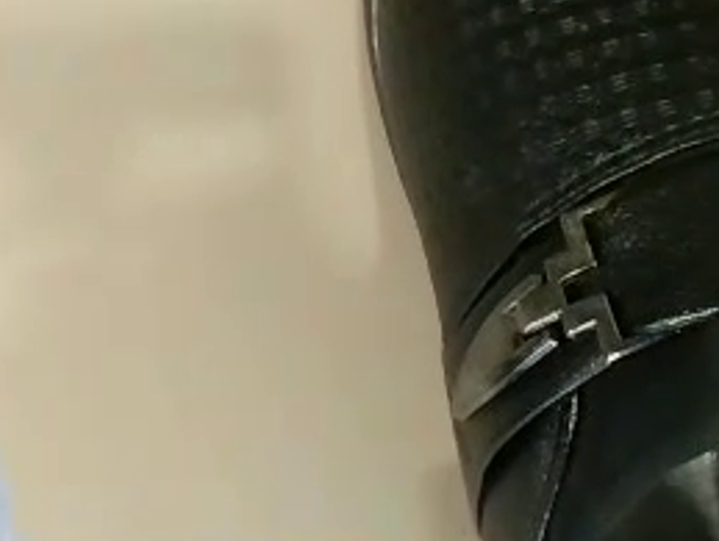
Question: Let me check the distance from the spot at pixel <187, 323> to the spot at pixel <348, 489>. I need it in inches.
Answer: Approx. 2.0 inches.

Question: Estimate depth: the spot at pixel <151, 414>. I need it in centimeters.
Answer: Approx. 21.0 centimeters.

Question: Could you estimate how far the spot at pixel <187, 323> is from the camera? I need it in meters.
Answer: Approx. 0.207 meters.

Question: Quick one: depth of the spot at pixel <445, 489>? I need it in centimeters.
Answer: Approx. 22.1 centimeters.

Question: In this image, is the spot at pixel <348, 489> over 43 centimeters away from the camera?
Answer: No.

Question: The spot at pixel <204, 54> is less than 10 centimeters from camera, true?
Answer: No.

